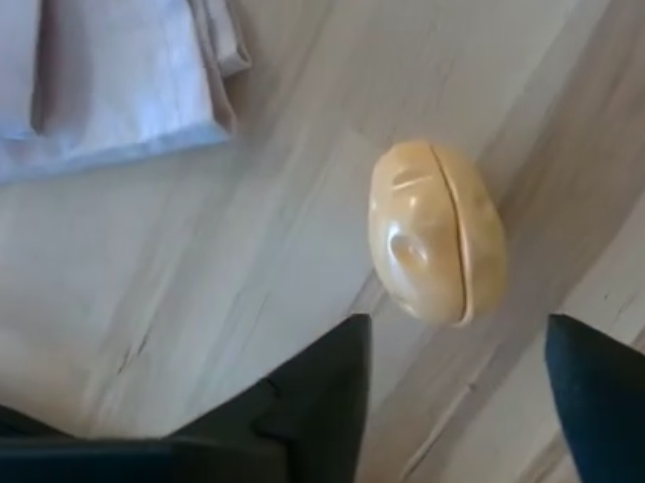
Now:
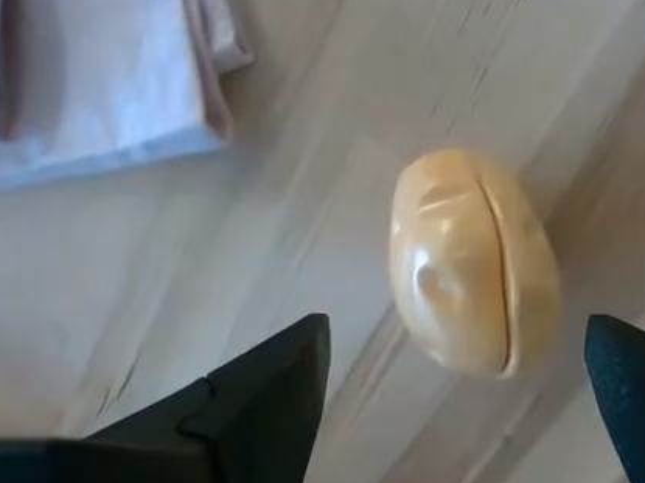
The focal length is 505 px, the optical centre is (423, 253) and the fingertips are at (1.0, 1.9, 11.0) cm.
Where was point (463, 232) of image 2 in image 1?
[427, 206]
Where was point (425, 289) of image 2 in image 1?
[397, 253]
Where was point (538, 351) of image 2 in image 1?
[492, 305]
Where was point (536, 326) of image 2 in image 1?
[489, 284]
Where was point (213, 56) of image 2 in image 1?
[219, 63]
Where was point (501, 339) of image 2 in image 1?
[459, 294]
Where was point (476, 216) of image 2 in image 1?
[437, 193]
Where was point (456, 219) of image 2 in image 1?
[421, 196]
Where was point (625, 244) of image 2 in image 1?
[566, 217]
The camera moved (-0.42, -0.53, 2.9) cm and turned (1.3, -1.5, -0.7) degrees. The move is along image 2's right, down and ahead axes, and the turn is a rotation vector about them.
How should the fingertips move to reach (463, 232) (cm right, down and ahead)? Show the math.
In image 1: (427, 206)
Lens distortion: small
Corrected for the turn = (427, 206) rotated by (-1.3, 1.5, 0.7) degrees = (441, 218)
Disparity in x = 441 - 463 = -22 px
Pixels from centre = 441 - 423 = 18 px
Depth = (focal length · move right - pixels from centre · move ahead) / disparity = (505 · (-0.42) - 18 · 2.9) / (-22) = (-212.1 - 52.2) / (-22) = -264.3 / (-22) = 12.0 cm
Right of the camera = (x - centre x) · depth / focal length = (463 - 423) · 12.0 / 505 = 1.0 cm
Down from the camera = (y - centre y) · depth / focal length = (232 - 253) · 12.0 / 505 = -0.5 cm
From the fingertips = (right, down, depth) - fingertips = (1.0, -0.5, 12.0) - (1.0, 1.9, 11.0) = (0.0, -2.4, 1.0) cm
If I closed now, would that point be between the fingertips? no
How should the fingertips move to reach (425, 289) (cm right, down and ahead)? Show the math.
In image 1: (397, 253)
Lens distortion: small
Corrected for the turn = (397, 253) rotated by (-1.3, 1.5, 0.7) degrees = (410, 264)
Disparity in y = 264 - 289 = -25 px
Pixels from centre = 264 - 253 = 11 px
Depth = (focal length · move down - pixels from centre · move ahead) / disparity = (505 · (-0.53) - 11 · 2.9) / (-25) = (-267.65 - 31.9) / (-25) = -299.55 / (-25) = 12.0 cm
Right of the camera = (x - centre x) · depth / focal length = (425 - 423) · 12.0 / 505 = 0.0 cm
Down from the camera = (y - centre y) · depth / focal length = (289 - 253) · 12.0 / 505 = 0.9 cm
From the fingertips = (right, down, depth) - fingertips = (0.0, 0.9, 12.0) - (1.0, 1.9, 11.0) = (-1.0, -1.0, 1.0) cm
If I closed now, would that point be between the fingertips? maybe
